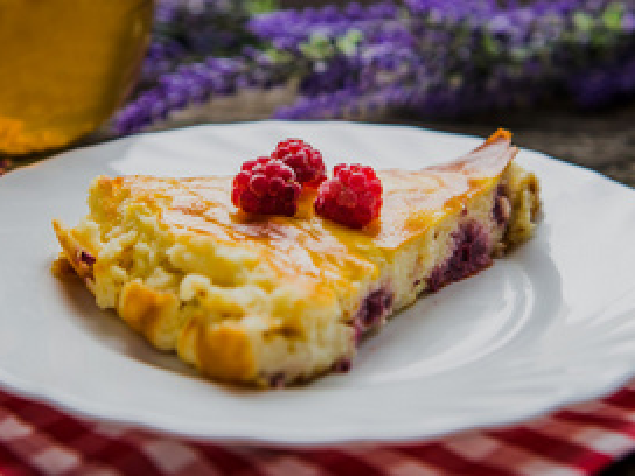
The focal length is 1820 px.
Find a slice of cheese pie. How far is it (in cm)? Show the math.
Pixel: (288, 262)
Endpoints: (59, 267), (535, 220)
Size in the image = √((535 - 59)² + (267 - 220)²) = 478 px
Physical size ≈ 11.8 cm
Depth = focal length · physical size / size in the image = 1820 · 11.8 / 478 = 44.9 cm
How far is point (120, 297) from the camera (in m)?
0.448
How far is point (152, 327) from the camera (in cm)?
43.2
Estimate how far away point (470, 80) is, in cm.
63.2
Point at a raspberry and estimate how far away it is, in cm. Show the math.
Pixel: (267, 187)
Endpoints: (232, 183), (299, 192)
Size in the image = √((299 - 232)² + (192 - 183)²) = 68 px
Physical size ≈ 1.7 cm
Depth = focal length · physical size / size in the image = 1820 · 1.7 / 68 = 45.5 cm
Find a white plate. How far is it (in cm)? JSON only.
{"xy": [398, 374], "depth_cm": 43.0}
